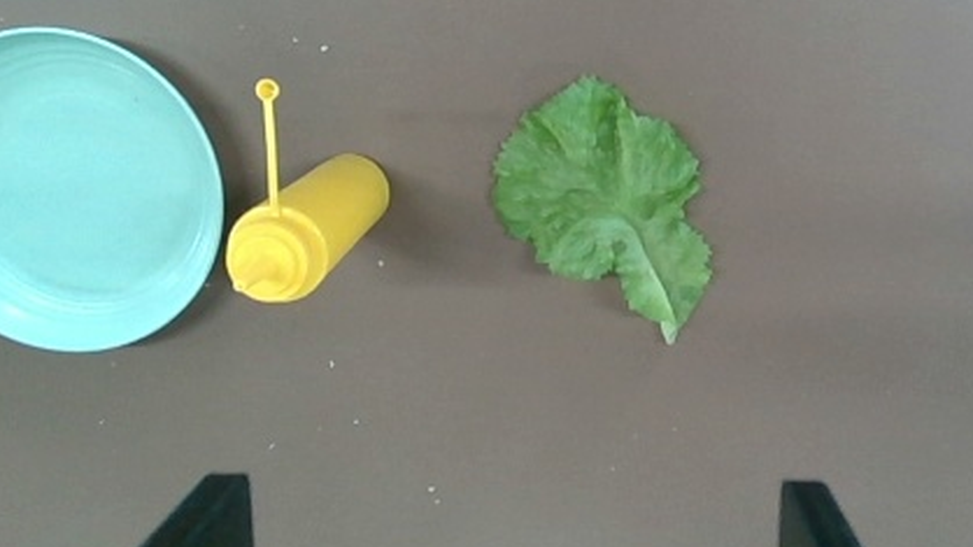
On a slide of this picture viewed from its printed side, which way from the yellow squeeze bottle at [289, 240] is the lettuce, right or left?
Right
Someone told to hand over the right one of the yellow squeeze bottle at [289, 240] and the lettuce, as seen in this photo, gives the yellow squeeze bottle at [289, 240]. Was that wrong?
Yes
